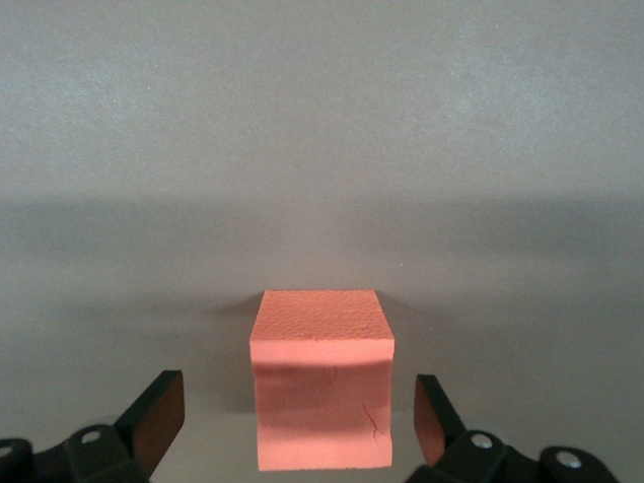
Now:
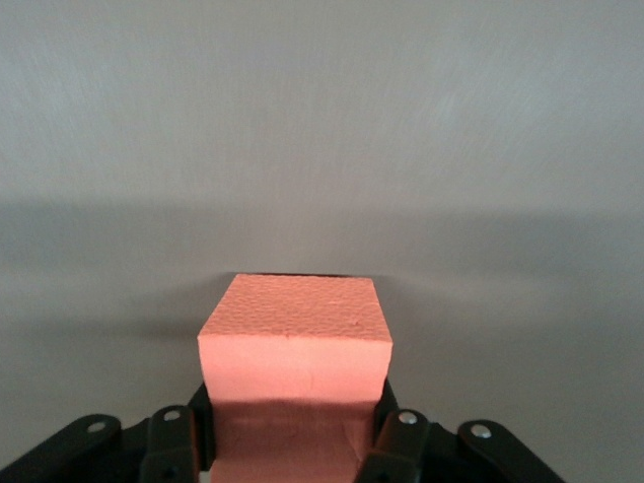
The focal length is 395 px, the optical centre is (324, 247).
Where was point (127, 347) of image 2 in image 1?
[181, 332]
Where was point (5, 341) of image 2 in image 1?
[80, 328]
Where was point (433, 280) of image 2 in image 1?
[450, 268]
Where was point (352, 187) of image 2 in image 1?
[376, 186]
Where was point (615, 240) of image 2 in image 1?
[618, 228]
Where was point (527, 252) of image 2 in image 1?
[536, 240]
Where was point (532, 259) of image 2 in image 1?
[541, 247]
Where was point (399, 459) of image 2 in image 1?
on the gripper
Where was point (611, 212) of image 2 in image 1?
[614, 202]
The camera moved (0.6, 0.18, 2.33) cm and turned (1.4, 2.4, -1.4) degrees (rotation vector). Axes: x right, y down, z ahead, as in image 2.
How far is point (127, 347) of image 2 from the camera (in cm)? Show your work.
In image 1: (181, 332)
Lens distortion: small
Without the rotation = (181, 332) rotated by (-1.4, -2.4, 1.4) degrees = (159, 340)
Disparity in x = 159 − 127 = 32 px
Pixels from centre = 159 − 324 = -165 px
Depth = (focal length × move right − pixels from centre × move ahead) / disparity = (395 × 0.6 − (-165) × 2.33) / 32 = (237 − (-384.45)) / 32 = 621.45 / 32 = 19.4 cm
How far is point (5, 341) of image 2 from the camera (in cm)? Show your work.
In image 1: (80, 328)
Lens distortion: small
Without the rotation = (80, 328) rotated by (-1.4, -2.4, 1.4) degrees = (53, 334)
Disparity in x = 53 − 5 = 48 px
Pixels from centre = 53 − 324 = -271 px
Depth = (focal length × move right − pixels from centre × move ahead) / disparity = (395 × 0.6 − (-271) × 2.33) / 48 = (237 − (-631.43)) / 48 = 868.43 / 48 = 18.1 cm
